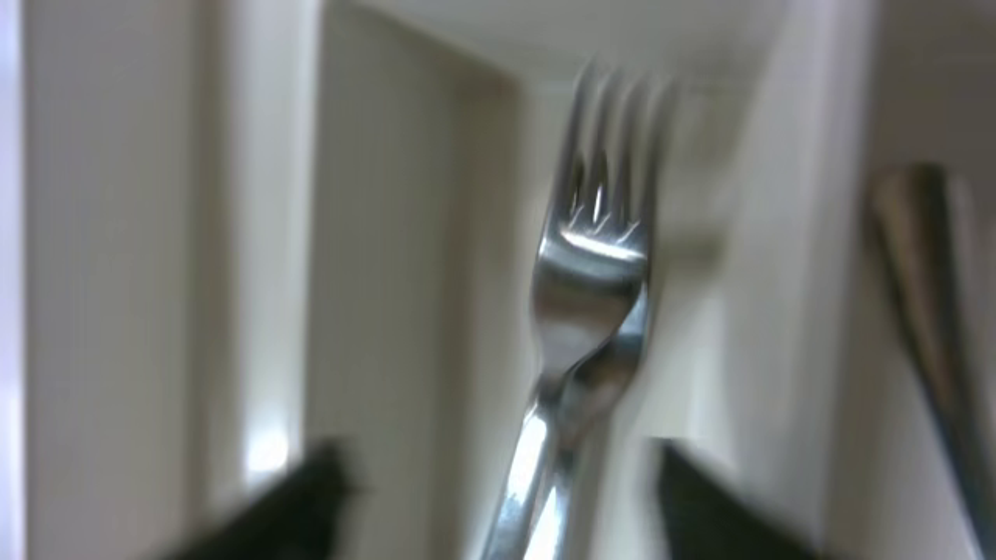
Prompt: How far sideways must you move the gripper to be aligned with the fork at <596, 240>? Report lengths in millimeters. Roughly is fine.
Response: 26 to the right

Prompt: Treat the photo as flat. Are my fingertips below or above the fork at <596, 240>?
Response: below

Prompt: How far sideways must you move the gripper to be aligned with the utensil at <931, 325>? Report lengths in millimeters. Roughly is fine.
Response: 97 to the right

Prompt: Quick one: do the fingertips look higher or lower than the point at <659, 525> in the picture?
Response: higher

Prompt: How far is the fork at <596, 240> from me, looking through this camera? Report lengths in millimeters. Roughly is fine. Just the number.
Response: 126

